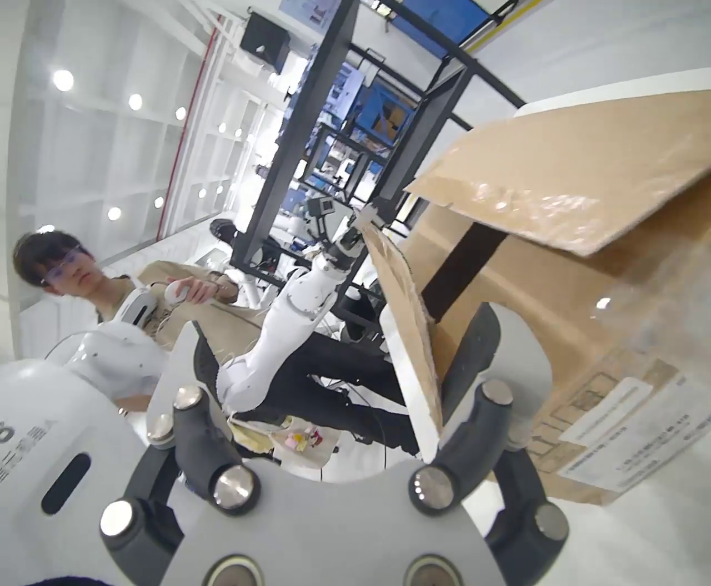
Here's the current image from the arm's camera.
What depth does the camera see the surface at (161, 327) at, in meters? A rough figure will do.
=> Estimated at 0.84 meters.
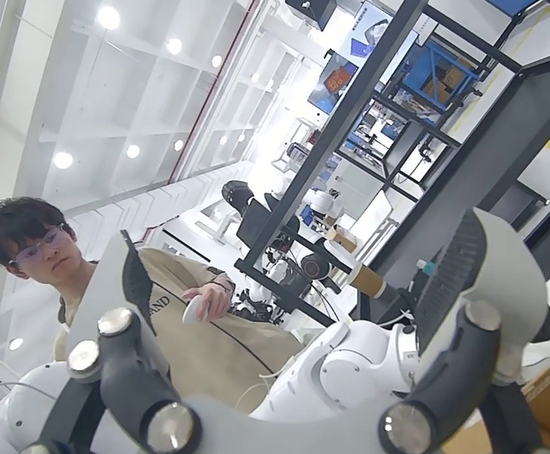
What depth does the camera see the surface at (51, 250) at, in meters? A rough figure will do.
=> Estimated at 0.79 meters.
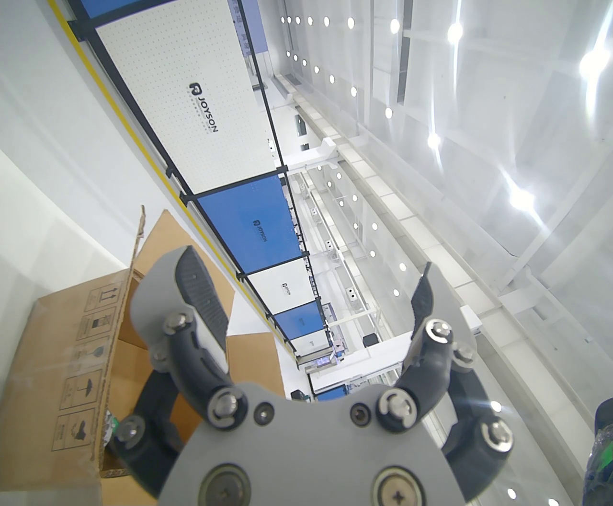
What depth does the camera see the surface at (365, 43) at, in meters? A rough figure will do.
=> Estimated at 5.40 meters.
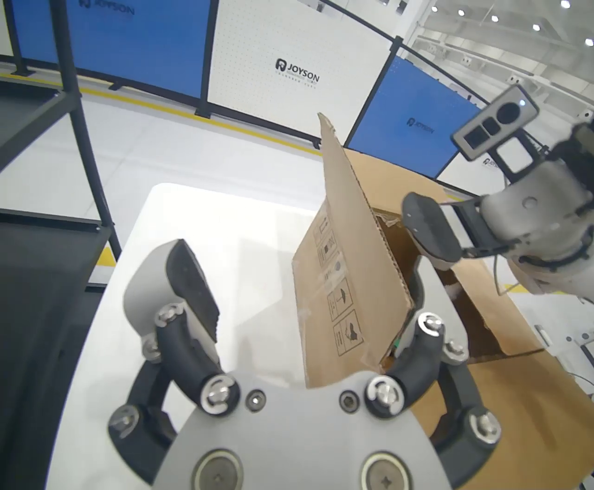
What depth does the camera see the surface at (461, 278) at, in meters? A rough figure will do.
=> Estimated at 0.32 meters.
